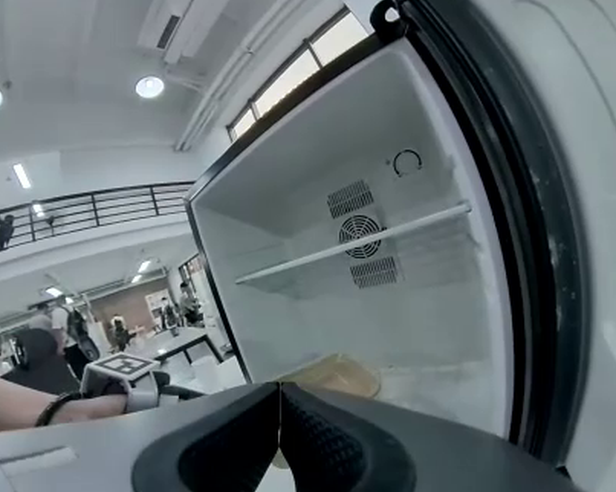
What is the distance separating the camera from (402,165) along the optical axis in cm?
37.6

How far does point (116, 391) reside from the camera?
166mm

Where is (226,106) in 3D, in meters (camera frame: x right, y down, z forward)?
(-1.561, -2.877, 4.230)

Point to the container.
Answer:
[332, 376]

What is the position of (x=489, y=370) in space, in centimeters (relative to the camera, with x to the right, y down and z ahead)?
(29.1, 18.3, 28.7)

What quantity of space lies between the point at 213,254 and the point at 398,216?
1.060 feet

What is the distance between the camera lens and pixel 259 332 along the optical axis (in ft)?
1.309

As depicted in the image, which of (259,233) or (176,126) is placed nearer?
(259,233)

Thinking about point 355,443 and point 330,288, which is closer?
point 355,443

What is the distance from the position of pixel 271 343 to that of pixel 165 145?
19.123ft

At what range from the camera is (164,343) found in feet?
5.313

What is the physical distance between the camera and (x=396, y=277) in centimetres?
41.2

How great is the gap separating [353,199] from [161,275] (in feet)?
20.117

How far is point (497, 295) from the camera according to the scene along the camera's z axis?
162mm

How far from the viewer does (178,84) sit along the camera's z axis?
12.194ft

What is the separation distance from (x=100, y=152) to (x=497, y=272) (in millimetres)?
5754

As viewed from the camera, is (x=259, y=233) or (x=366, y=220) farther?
(x=259, y=233)

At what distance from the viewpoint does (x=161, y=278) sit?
5.156 meters
